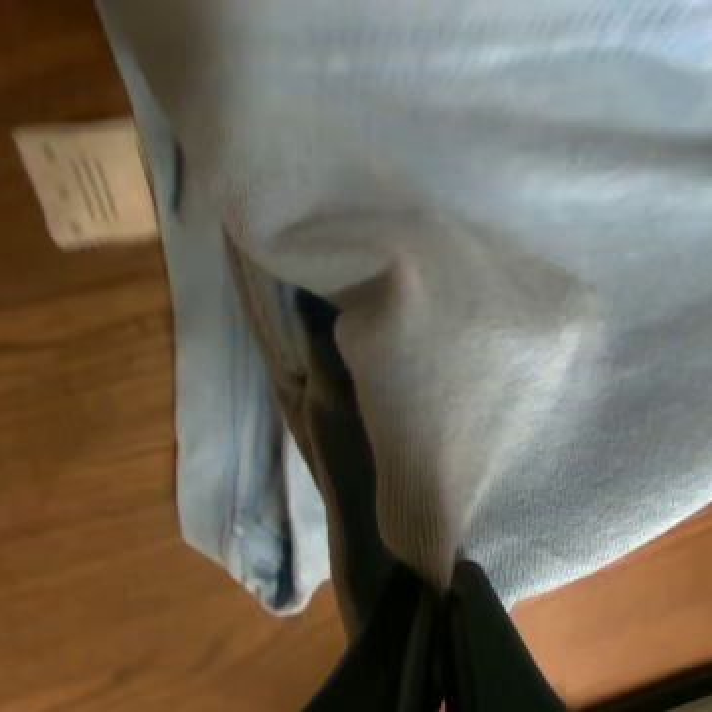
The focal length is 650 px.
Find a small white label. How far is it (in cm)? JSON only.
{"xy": [80, 157], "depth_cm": 13.6}
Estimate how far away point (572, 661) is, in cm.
35.8
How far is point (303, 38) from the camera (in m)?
0.135
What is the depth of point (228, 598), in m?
0.241
